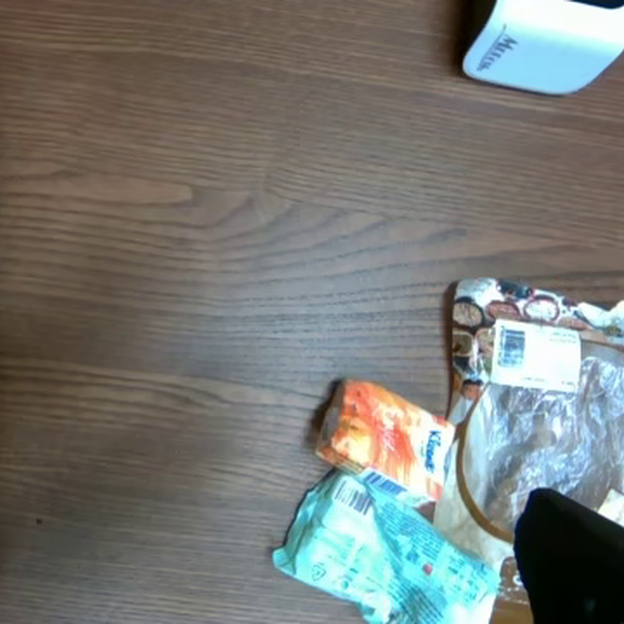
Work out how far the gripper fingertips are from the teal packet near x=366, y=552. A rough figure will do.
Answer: The teal packet near x=366, y=552 lies roughly 11 inches from the fingertips.
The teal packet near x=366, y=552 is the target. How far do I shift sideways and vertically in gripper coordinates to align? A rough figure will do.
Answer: To line the gripper up with the teal packet near x=366, y=552 in its own frame, it should move 3 inches to the right and 8 inches down.
